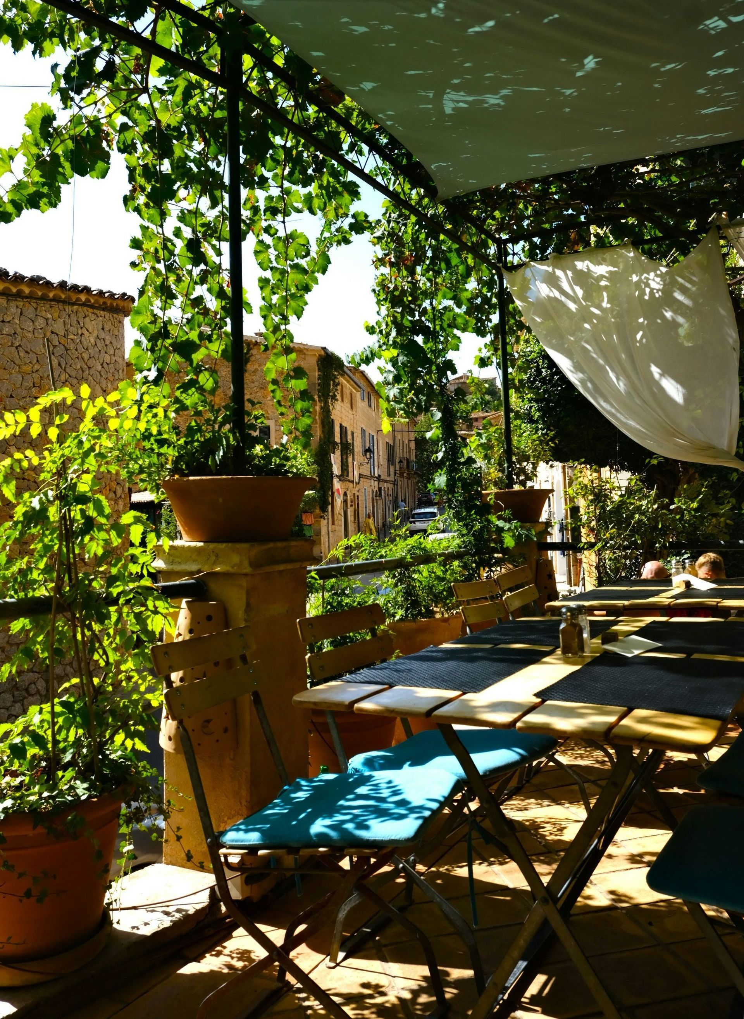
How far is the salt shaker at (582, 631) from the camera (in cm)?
206.1
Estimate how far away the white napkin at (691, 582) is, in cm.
342.7
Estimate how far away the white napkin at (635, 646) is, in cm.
210.9
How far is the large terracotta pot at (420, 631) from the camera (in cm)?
355.9
